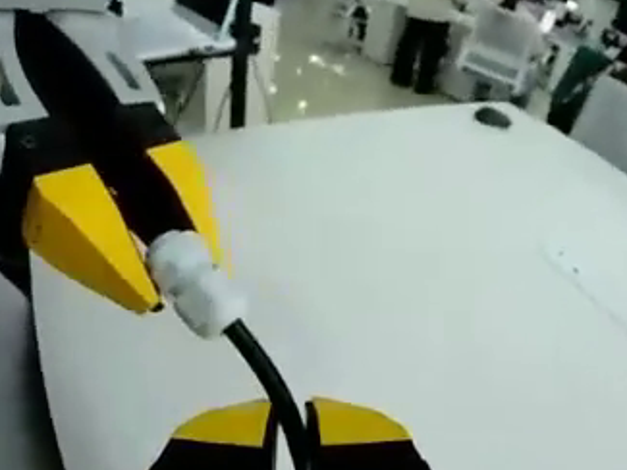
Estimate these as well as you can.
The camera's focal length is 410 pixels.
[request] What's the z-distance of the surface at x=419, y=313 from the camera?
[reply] About 393 mm.
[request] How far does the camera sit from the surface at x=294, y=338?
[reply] About 351 mm.
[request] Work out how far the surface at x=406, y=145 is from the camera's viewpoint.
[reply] About 704 mm.
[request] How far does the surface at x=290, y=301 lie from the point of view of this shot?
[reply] About 384 mm.
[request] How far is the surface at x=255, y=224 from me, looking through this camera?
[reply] About 467 mm.
